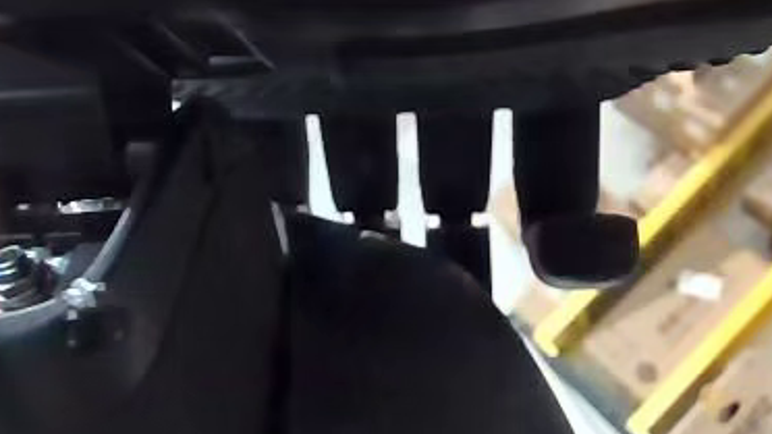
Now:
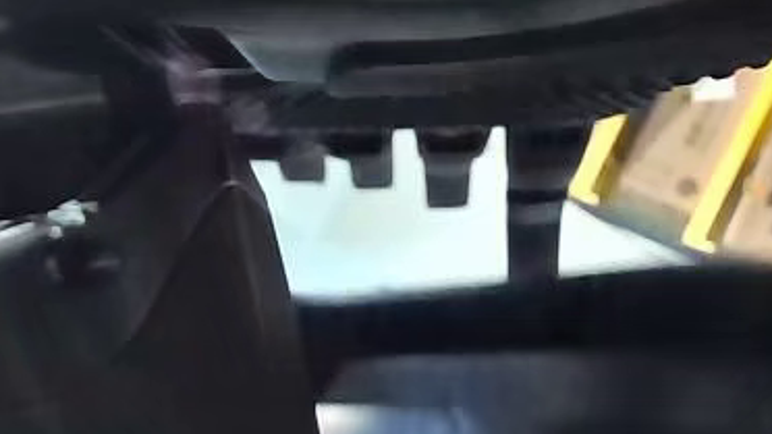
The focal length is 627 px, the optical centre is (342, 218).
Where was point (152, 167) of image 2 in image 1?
on the gripper
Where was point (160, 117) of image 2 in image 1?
on the gripper
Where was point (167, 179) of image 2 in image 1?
on the gripper
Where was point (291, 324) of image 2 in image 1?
on the gripper
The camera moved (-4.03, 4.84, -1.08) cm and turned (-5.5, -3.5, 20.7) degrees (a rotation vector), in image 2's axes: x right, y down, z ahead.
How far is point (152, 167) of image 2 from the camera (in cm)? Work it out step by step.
In image 1: it moves with the camera, so can't triangulate
Estimated depth ≈ 6.3 cm
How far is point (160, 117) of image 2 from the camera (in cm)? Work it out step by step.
In image 1: it moves with the camera, so can't triangulate
Estimated depth ≈ 6.6 cm
